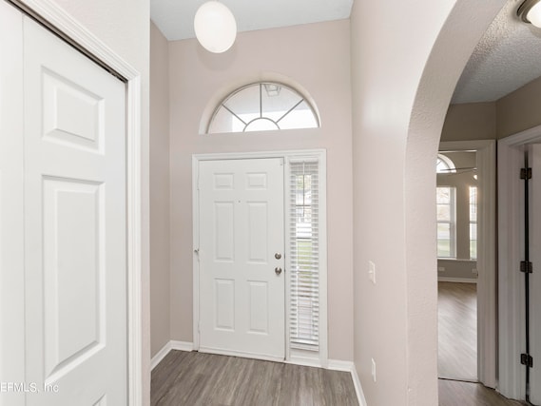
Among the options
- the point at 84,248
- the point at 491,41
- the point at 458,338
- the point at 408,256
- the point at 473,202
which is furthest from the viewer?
the point at 473,202

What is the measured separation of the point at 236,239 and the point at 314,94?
1.60m

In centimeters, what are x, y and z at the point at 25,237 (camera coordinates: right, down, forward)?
(-70, 10, 76)

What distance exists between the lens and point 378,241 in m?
1.65

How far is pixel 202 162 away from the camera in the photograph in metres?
2.86

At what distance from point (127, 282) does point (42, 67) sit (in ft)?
2.80

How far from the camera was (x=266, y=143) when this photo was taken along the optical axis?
2.75 metres

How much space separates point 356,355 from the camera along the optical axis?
247cm

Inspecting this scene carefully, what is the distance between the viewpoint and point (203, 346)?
2810 mm

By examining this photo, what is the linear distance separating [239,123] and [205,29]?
139cm

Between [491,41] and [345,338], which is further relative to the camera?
[345,338]

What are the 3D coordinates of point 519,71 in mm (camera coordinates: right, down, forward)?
(1788, -946, 2093)

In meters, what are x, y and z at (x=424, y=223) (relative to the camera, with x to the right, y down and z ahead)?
(0.62, 0.08, 1.15)

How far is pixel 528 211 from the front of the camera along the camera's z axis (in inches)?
94.7

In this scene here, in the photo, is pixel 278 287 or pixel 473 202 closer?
pixel 278 287

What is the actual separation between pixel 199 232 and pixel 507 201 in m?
2.78

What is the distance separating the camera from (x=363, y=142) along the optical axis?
209cm

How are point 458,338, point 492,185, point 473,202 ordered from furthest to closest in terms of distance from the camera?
1. point 473,202
2. point 458,338
3. point 492,185

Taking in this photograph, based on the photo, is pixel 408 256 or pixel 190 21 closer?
pixel 408 256

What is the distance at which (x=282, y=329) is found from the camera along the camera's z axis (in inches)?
106

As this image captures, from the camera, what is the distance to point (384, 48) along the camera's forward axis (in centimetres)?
150

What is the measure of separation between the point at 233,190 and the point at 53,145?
1.98m

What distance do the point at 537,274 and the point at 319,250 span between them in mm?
1707
